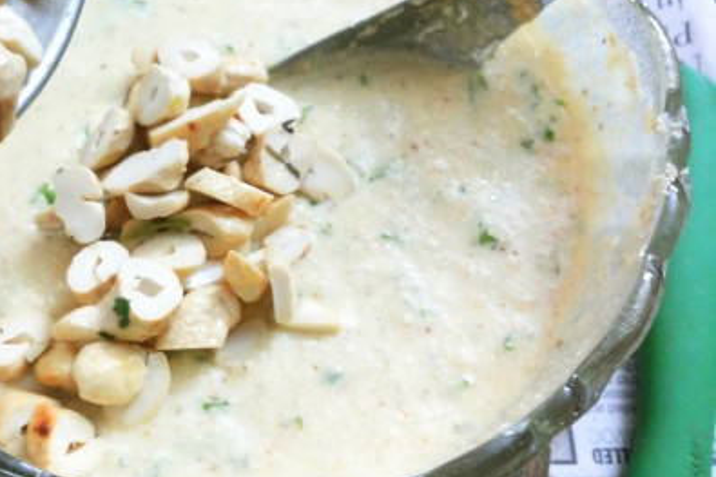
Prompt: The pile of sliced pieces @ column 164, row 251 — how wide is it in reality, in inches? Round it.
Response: 3

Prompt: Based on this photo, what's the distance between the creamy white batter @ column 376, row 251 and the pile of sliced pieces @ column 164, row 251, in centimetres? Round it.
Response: 6

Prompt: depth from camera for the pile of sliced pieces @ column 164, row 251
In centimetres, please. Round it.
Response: 45

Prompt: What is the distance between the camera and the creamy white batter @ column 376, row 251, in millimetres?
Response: 472

